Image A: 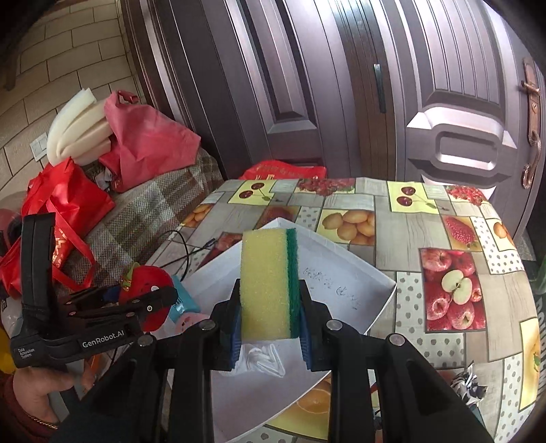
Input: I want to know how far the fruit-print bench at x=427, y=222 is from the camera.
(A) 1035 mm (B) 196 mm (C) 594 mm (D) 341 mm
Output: D
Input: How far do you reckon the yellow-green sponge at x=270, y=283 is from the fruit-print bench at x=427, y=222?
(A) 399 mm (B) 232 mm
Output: A
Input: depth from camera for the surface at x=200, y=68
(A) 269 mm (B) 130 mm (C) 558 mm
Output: C
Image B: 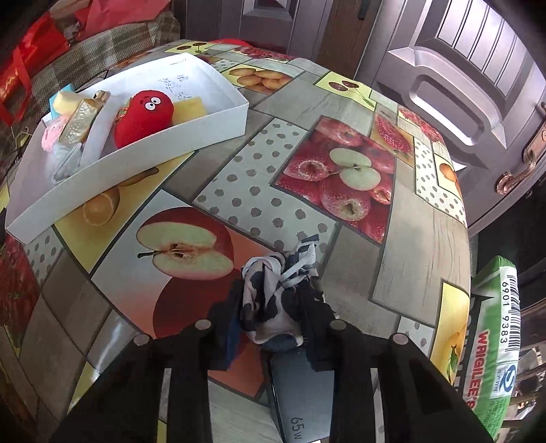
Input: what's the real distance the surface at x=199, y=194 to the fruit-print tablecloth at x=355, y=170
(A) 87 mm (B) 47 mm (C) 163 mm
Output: C
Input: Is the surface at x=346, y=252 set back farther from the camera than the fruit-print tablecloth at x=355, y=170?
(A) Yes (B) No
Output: B
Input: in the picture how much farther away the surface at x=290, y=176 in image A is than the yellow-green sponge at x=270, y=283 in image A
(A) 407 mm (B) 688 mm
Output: B
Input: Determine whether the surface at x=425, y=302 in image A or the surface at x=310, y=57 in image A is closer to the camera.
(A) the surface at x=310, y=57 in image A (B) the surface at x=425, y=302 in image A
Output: B
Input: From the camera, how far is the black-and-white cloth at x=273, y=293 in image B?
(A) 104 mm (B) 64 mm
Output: A
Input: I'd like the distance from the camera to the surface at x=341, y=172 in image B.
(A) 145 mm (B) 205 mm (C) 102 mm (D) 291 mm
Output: B
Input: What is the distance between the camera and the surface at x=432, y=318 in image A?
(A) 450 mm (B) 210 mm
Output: B
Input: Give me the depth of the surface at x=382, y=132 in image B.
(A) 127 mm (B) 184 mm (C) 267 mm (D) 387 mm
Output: C
